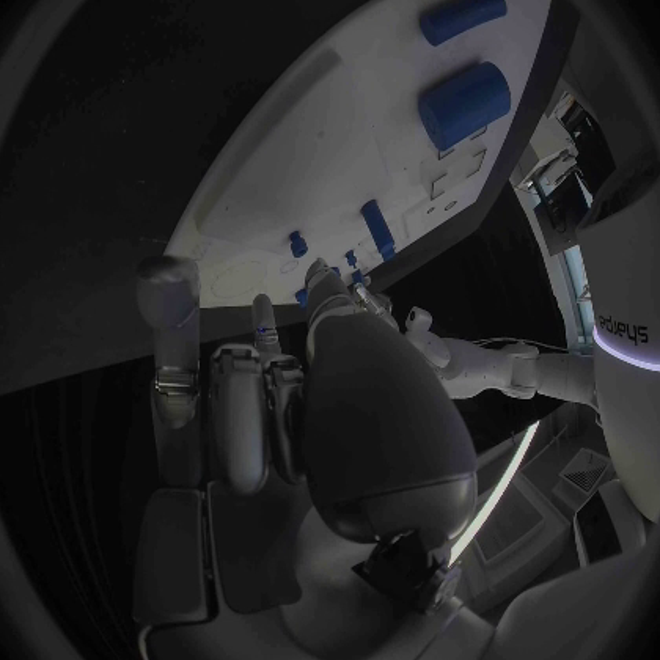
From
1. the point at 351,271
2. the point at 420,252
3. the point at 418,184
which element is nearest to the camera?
the point at 418,184

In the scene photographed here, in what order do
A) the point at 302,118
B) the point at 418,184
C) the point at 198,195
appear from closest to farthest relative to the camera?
1. the point at 302,118
2. the point at 198,195
3. the point at 418,184

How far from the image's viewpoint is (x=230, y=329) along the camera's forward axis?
1.125ft

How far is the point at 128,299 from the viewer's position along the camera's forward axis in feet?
0.44

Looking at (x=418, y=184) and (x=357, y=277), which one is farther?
(x=357, y=277)

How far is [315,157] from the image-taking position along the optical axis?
0.10 metres

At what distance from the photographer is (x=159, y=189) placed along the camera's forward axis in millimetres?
85

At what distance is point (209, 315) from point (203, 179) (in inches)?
7.44

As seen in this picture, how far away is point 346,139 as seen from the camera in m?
0.10

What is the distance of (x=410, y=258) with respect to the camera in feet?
1.78

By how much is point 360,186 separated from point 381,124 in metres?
0.04

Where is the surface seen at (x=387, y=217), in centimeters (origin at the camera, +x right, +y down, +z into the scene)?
(7.4, -11.4, 25.0)

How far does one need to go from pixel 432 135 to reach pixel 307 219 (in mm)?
106

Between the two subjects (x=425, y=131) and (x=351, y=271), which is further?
(x=351, y=271)

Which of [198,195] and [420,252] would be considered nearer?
[198,195]

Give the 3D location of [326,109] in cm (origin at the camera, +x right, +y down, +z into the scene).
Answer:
(0.0, -8.4, 8.0)

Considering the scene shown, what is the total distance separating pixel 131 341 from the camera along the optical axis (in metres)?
0.19

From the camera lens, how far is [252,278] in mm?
224

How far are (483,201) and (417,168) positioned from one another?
0.34 metres

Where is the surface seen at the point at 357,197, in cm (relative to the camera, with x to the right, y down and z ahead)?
(2.4, -8.7, 16.0)

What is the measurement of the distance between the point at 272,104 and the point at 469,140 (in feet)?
0.57

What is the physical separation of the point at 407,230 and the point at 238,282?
0.835ft

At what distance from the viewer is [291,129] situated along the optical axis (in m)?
0.08
